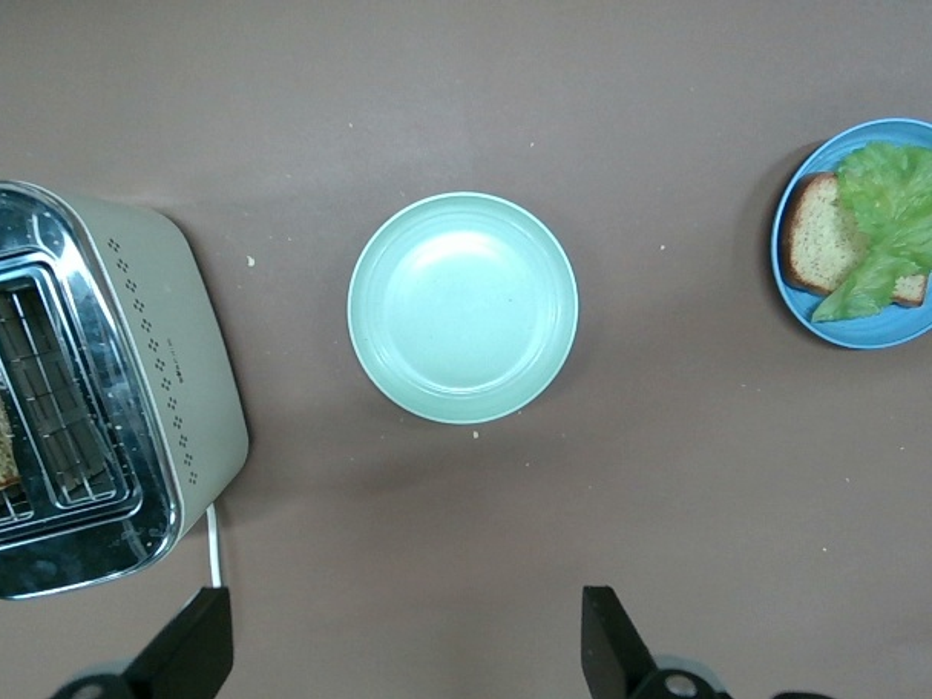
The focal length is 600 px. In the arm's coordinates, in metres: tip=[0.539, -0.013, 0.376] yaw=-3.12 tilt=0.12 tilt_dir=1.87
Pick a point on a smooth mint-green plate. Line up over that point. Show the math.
Smooth mint-green plate: at (463, 292)
Going straight down, the gripper lands at: (419, 357)
Error right in the picture: about 0.040 m
Error up in the picture: about 0.057 m
Picture right, in the arm's axes = (cos(yaw), sin(yaw)) = (cos(-3.12), sin(-3.12)) = (-1.000, -0.022)
Picture up, in the arm's axes = (-sin(yaw), cos(yaw)) = (0.022, -1.000)
Move = error right * picture right + error up * picture up = 0.040 * (-1.000, -0.022) + 0.057 * (0.022, -1.000) = (-0.039, -0.058) m
Target = tip + move = (0.539, -0.013) + (-0.039, -0.058) = (0.500, -0.071) m
Distance to move = sqrt((-0.039)^2 + (-0.058)^2) = 0.070 m
Lined up before moving (within 0.02 m)? 0.070 >= 0.02, so no
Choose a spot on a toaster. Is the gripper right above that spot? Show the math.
Toaster: at (82, 307)
Going straight down, the gripper lands at: (419, 357)
Error right in the picture: about -0.193 m
Error up in the picture: about 0.067 m
Picture right, in the arm's axes = (cos(yaw), sin(yaw)) = (cos(-3.12), sin(-3.12)) = (-1.000, -0.022)
Picture up, in the arm's axes = (-sin(yaw), cos(yaw)) = (0.022, -1.000)
Move = error right * picture right + error up * picture up = -0.193 * (-1.000, -0.022) + 0.067 * (0.022, -1.000) = (0.194, -0.063) m
Target = tip + move = (0.539, -0.013) + (0.194, -0.063) = (0.733, -0.076) m
Distance to move = sqrt(0.194^2 + (-0.063)^2) = 0.204 m
Lined up (within 0.02 m)? 0.204 >= 0.02, so no
